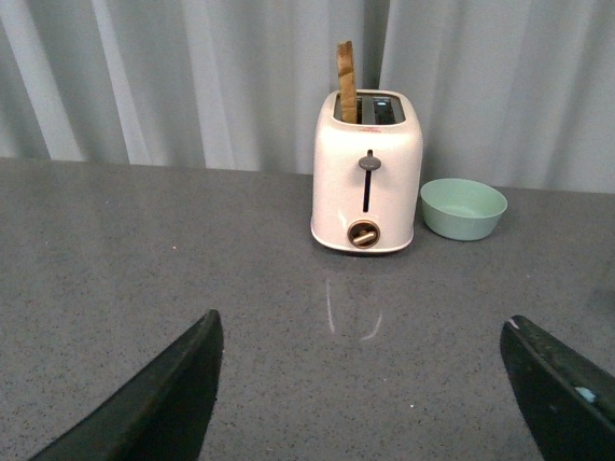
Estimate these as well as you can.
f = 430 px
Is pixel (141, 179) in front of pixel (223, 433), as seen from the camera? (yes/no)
No.

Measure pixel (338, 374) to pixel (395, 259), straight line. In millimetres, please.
206 mm.

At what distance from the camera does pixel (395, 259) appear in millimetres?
555 mm.

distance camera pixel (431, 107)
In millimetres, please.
705 mm.

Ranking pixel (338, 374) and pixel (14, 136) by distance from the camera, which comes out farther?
Pixel (14, 136).

